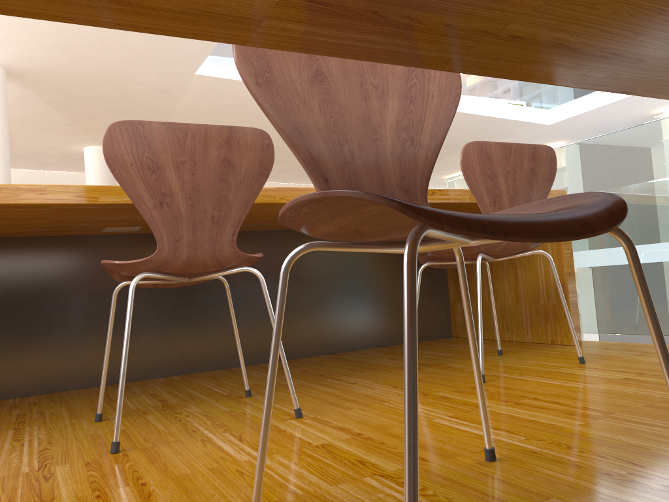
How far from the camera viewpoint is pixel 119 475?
1.02 metres

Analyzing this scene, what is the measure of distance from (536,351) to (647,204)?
665 millimetres

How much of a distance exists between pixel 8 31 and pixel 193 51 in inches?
64.5

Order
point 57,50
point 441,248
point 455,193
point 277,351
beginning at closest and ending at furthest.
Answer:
point 441,248 < point 277,351 < point 455,193 < point 57,50

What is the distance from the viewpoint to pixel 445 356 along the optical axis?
2207 mm

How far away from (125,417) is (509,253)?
1218 mm

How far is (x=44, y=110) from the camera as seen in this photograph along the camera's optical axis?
272 inches

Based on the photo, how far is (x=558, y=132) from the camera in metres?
8.79

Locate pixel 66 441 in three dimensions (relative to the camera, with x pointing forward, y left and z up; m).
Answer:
(1.31, 0.60, -0.43)

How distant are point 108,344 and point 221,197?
51 cm

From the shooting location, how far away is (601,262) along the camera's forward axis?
2256 mm

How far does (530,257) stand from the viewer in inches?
94.5

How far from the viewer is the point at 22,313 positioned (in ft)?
6.63

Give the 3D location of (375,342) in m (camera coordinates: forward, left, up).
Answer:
(2.66, -0.19, -0.42)

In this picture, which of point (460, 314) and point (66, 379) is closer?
point (66, 379)

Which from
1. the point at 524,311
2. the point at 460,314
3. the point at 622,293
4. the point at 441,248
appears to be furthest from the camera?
the point at 460,314

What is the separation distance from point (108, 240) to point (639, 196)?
197 cm

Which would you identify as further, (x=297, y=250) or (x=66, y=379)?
(x=66, y=379)

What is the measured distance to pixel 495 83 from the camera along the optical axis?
11.2 metres

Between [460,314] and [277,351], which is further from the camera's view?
[460,314]

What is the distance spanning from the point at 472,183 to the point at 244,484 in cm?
110

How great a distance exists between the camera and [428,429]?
1171mm

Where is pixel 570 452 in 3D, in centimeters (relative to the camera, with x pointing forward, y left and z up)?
(96, -39, -33)
